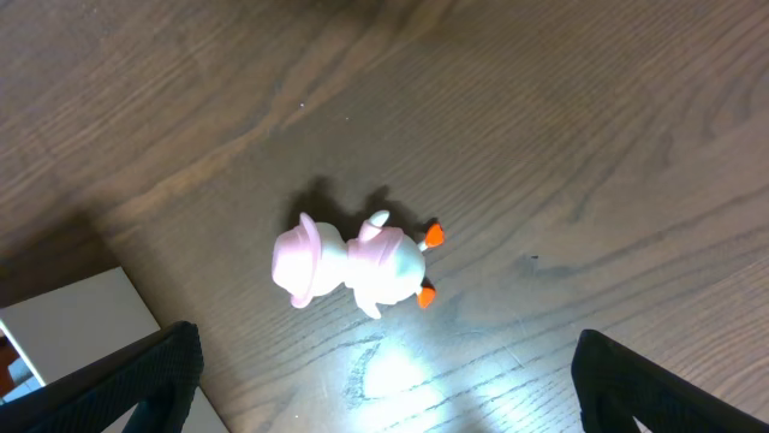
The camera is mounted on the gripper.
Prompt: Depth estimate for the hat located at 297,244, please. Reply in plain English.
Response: Approximately 10.2 inches.

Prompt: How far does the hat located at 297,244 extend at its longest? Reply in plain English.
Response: close to 2.1 inches

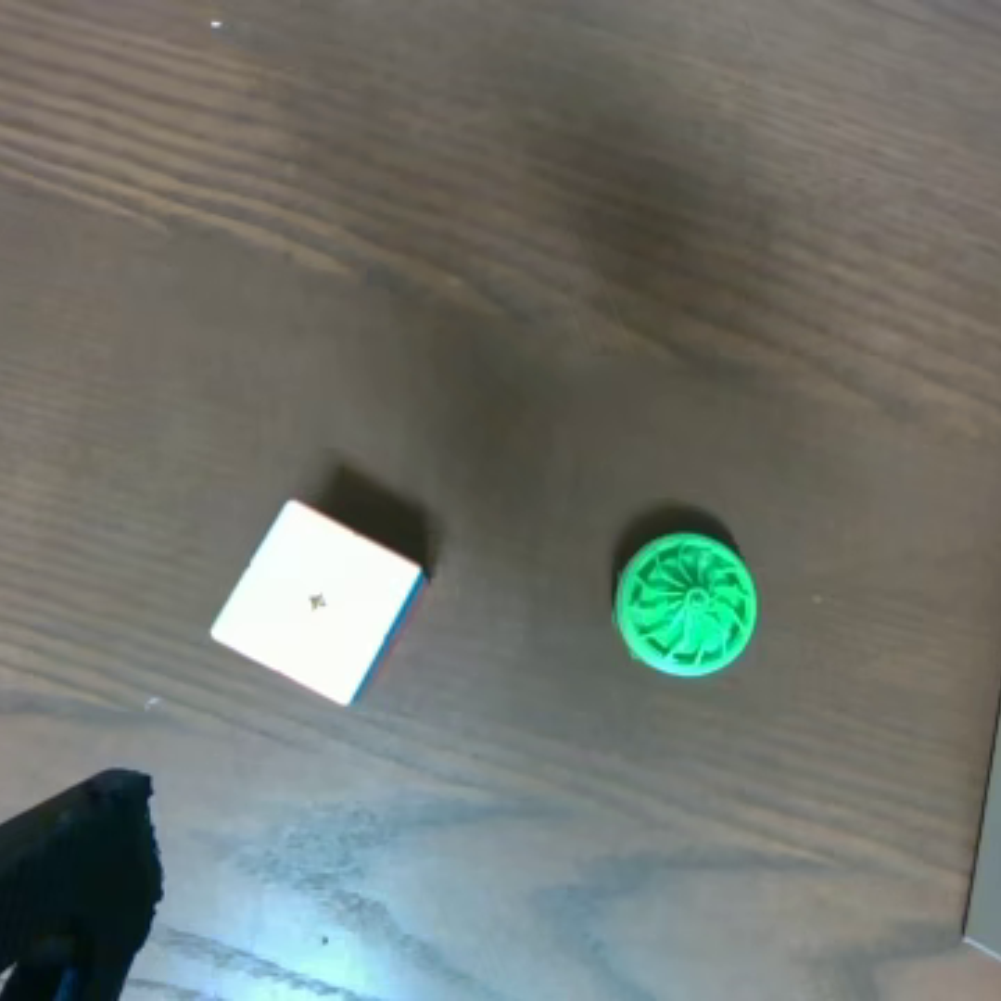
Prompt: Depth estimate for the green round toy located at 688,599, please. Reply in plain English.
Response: Approximately 12.9 inches.

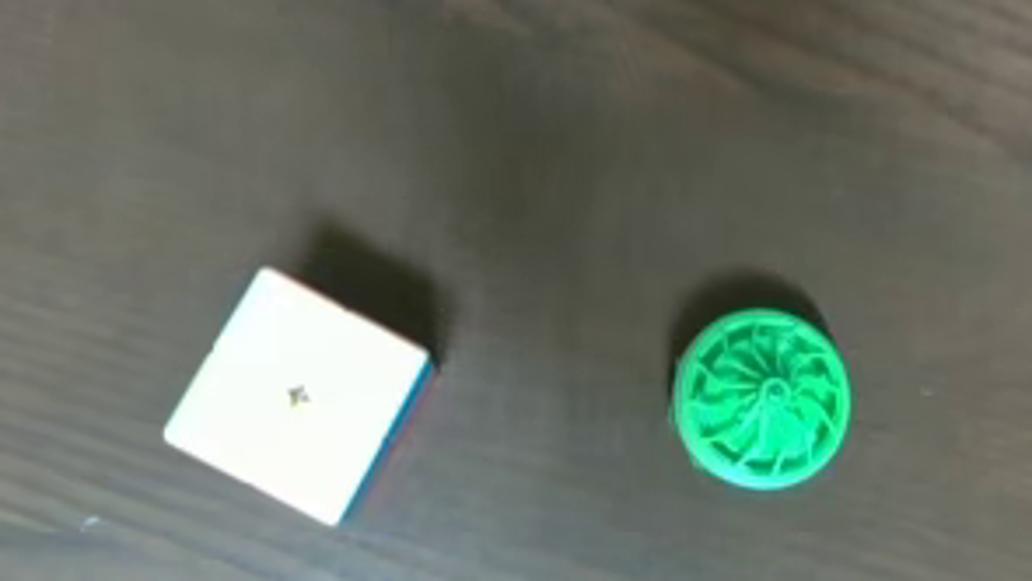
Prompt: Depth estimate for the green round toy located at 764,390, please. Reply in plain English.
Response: Approximately 12.9 inches.

